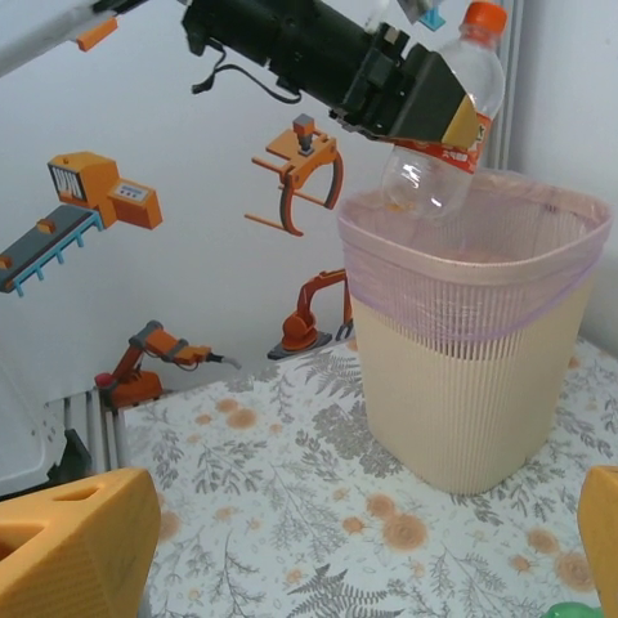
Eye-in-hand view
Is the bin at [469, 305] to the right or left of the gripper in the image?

right

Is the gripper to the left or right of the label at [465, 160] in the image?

left

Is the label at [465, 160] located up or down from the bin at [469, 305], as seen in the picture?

up

